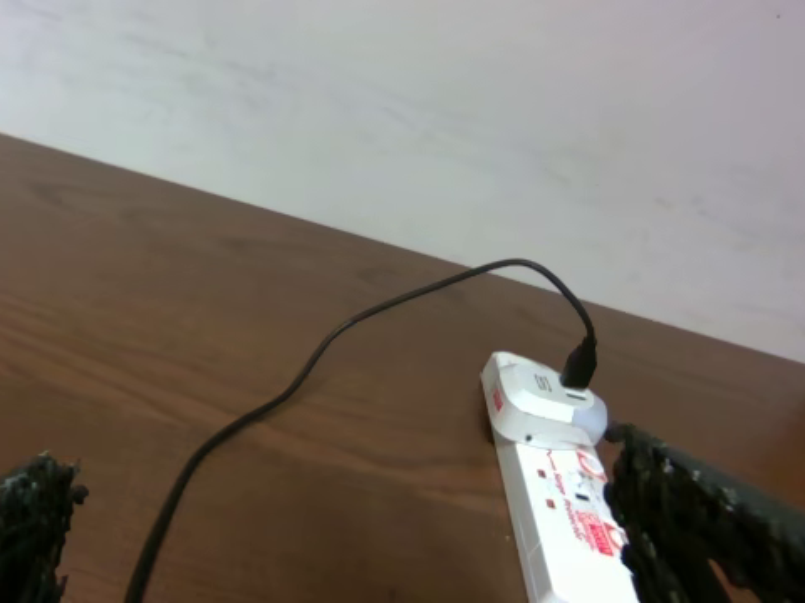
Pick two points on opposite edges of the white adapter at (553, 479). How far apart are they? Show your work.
Actual size ~ 6.1 cm
Edges: (504, 490), (603, 469)
Size in the image = sqrt((603 - 504)**2 + (490 - 469)**2) = 101 px
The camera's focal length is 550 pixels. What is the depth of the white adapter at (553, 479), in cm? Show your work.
Depth = focal length * actual size / size in the image = 550 * 6.1 / 101 = 33.2 cm
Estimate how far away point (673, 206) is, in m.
0.564
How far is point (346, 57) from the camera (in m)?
0.535
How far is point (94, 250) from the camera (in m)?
0.463
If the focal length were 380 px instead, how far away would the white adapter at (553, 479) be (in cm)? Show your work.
Depth = focal length * actual size / size in the image = 380 * 6.1 / 101 = 23.0 cm
